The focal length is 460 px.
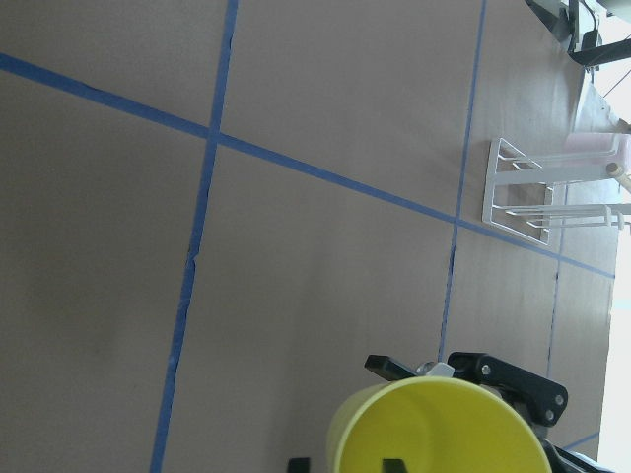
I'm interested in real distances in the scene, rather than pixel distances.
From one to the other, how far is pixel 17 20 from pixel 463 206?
0.55 meters

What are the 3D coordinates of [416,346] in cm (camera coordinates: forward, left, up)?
(58.9, -12.9, -13.8)

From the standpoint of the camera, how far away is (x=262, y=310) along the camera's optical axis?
1.381 feet

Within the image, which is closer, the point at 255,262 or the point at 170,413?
the point at 170,413

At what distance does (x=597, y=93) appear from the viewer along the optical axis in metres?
1.04

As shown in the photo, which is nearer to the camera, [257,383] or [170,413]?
[170,413]

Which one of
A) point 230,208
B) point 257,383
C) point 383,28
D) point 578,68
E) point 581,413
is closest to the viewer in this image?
point 230,208

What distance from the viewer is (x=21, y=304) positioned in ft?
0.96

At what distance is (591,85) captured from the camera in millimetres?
1004

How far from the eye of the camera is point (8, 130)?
0.929 feet

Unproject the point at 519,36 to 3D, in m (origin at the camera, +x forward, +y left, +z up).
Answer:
(0.751, -0.333, 0.332)

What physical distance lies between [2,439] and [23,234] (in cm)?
13.0

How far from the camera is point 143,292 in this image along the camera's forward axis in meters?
0.34

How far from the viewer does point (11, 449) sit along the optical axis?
290 millimetres

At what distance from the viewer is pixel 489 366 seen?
1.093ft

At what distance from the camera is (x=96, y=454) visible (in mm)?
326

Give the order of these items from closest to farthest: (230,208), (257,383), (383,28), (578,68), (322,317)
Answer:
(230,208) → (257,383) → (322,317) → (383,28) → (578,68)

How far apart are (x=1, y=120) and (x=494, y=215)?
25.35 inches

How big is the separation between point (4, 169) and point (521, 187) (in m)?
0.73

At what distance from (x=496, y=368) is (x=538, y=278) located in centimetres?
58.7

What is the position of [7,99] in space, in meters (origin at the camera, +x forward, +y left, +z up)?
(0.282, 0.191, 0.087)

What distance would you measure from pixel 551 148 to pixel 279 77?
650 mm

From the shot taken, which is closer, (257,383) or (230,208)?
(230,208)
